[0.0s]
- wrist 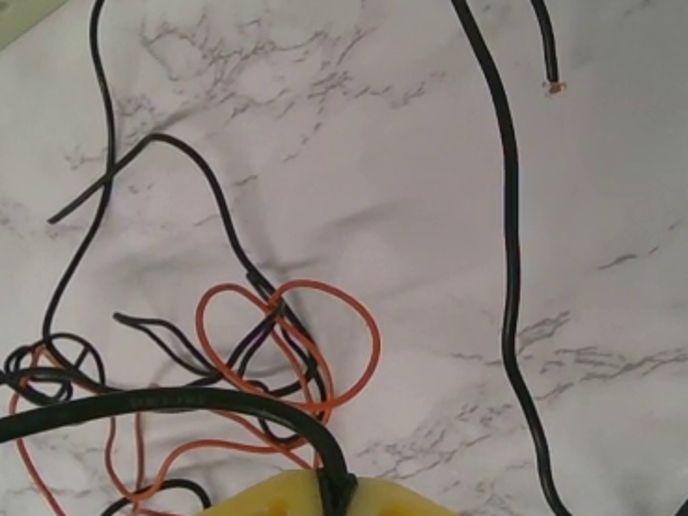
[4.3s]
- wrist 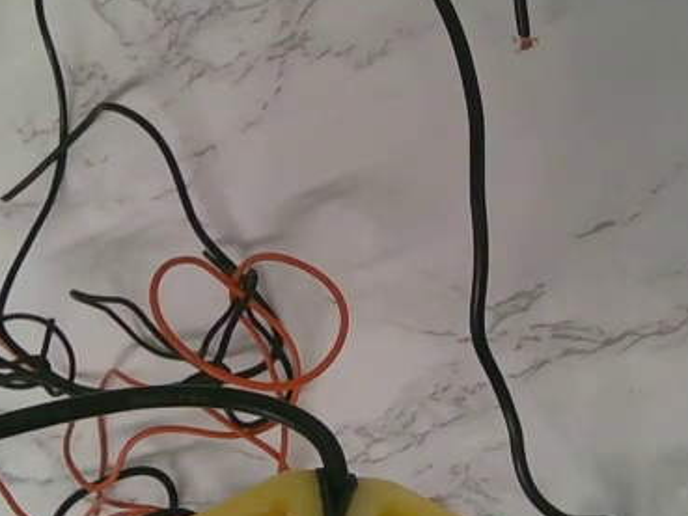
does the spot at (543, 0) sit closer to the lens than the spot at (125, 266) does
yes

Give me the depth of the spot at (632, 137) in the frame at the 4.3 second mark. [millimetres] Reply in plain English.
The depth is 162 millimetres.

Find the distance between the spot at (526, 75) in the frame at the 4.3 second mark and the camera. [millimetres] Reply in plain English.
Roughly 172 millimetres from the viewpoint.

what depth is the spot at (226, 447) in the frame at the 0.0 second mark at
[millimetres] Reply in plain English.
234 millimetres.

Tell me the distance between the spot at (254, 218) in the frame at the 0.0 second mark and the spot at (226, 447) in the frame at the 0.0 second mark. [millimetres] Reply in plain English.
73 millimetres or so.

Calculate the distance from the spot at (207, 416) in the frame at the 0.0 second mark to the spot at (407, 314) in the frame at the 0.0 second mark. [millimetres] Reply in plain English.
It's about 80 millimetres.

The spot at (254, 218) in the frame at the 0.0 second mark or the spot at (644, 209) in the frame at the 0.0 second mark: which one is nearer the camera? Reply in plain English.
The spot at (644, 209) in the frame at the 0.0 second mark is nearer.

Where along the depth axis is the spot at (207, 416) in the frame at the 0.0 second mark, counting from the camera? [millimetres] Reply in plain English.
Around 241 millimetres.

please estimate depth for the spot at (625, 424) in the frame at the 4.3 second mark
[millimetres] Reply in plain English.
It's about 166 millimetres away.

